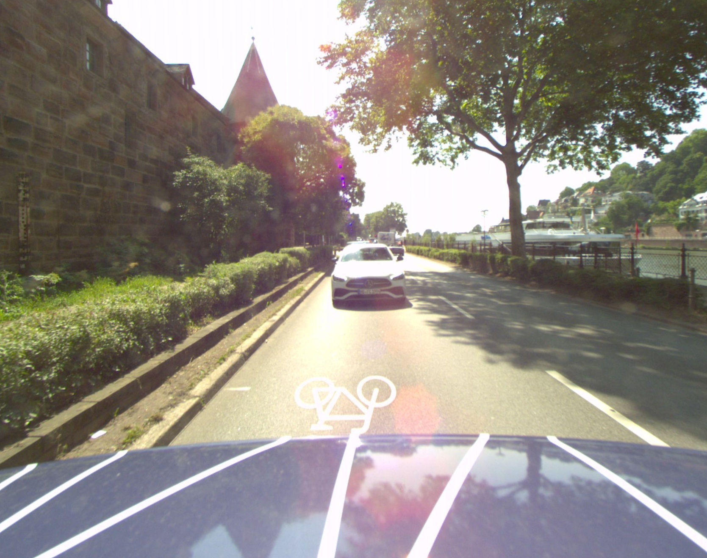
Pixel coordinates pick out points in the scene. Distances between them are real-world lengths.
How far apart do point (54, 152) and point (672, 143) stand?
25169 millimetres

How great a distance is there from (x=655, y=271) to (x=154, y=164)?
1976 centimetres

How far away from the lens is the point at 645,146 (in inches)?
703

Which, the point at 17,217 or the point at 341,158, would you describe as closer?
the point at 17,217

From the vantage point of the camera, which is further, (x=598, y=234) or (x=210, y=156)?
(x=598, y=234)

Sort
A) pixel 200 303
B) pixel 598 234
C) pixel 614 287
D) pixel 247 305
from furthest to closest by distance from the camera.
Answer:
1. pixel 598 234
2. pixel 614 287
3. pixel 247 305
4. pixel 200 303

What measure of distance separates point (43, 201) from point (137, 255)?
10.2 ft

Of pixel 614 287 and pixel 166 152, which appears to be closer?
pixel 614 287

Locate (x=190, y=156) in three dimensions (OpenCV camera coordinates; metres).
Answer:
(-8.53, -6.43, 19.73)

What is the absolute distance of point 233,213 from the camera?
16.5 meters

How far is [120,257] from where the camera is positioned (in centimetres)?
1392

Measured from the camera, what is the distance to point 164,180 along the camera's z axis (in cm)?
1701

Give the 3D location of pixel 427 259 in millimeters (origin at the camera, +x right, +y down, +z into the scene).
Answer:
(6220, -1692, 32207)

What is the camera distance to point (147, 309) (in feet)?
16.8

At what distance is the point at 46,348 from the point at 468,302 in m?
8.92

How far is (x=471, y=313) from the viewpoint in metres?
8.70

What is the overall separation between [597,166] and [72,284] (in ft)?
93.0

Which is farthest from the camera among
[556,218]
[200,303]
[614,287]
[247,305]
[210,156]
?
[556,218]

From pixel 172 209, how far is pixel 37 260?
805 cm

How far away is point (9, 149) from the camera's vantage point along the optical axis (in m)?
9.27

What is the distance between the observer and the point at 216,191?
1619cm

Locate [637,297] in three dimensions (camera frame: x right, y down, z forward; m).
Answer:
(6.28, 0.38, 8.55)

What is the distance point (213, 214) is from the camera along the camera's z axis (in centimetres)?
1553
